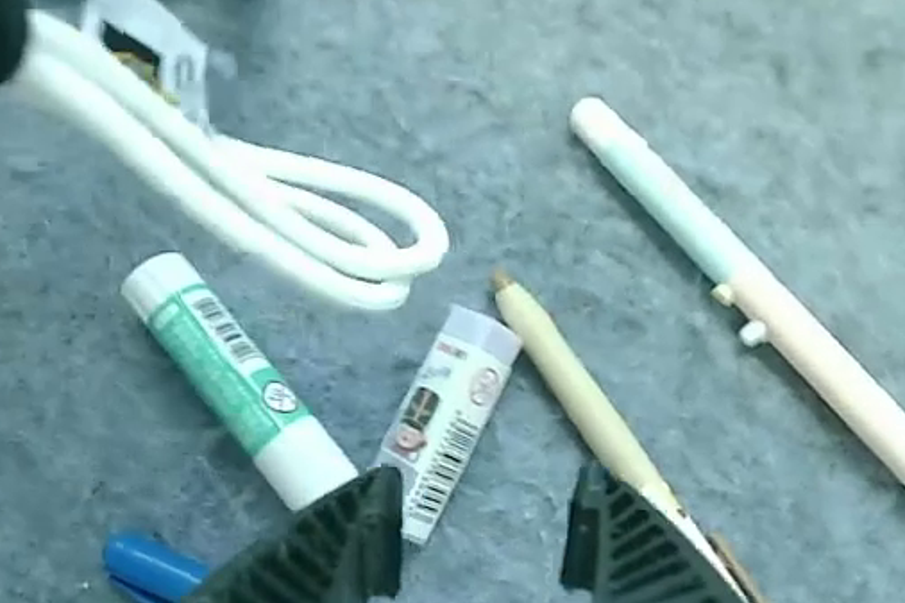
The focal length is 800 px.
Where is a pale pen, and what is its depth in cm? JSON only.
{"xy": [780, 321], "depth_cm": 20.6}
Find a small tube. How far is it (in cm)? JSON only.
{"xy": [449, 419], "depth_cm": 20.2}
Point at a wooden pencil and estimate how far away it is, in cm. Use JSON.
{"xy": [583, 383], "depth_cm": 21.0}
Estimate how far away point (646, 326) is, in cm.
21.9
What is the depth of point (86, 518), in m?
0.225
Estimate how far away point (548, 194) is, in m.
0.227
